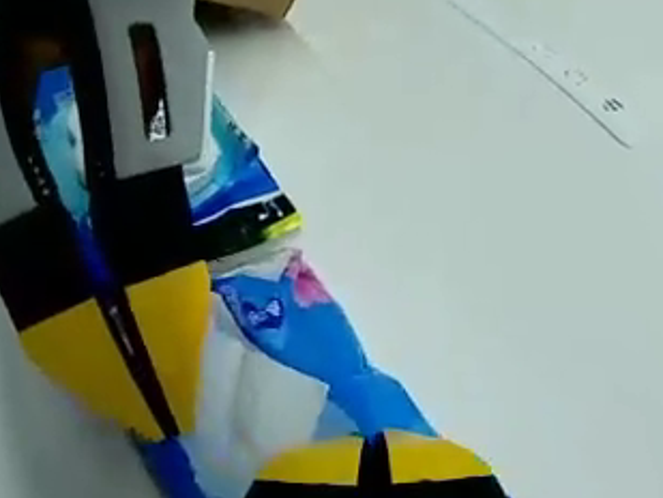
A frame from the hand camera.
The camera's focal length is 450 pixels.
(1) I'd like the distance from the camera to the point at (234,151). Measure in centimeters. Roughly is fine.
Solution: Around 21 centimeters.
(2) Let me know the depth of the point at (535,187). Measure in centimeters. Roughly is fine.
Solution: Around 25 centimeters.
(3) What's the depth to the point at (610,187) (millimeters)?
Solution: Around 257 millimeters.
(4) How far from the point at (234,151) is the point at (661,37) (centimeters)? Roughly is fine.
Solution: Around 54 centimeters.
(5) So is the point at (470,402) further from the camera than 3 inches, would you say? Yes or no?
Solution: Yes.
